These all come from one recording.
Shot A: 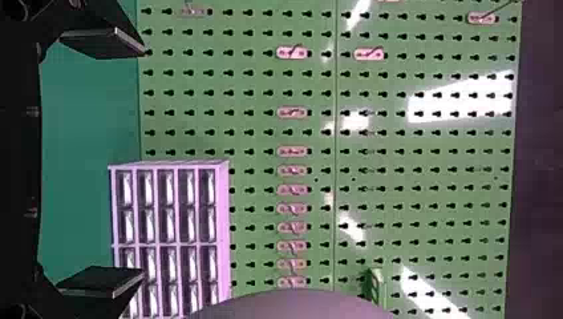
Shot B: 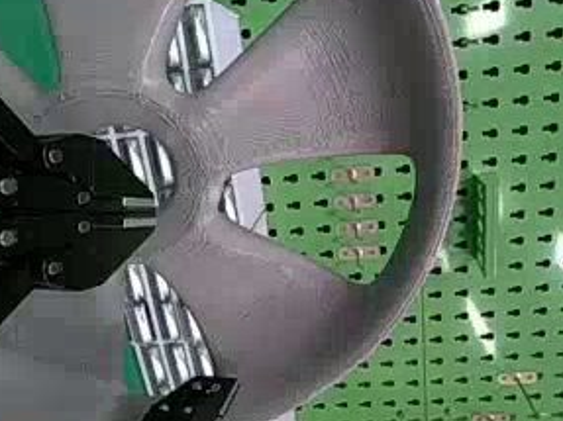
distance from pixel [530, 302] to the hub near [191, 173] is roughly 798 mm
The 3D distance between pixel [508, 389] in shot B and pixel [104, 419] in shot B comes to 849 mm.
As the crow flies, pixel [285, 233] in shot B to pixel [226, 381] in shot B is 565 mm.
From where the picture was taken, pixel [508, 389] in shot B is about 821 mm away.
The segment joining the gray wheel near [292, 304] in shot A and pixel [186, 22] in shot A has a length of 735 mm.
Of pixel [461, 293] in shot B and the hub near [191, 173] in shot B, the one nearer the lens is the hub near [191, 173] in shot B.
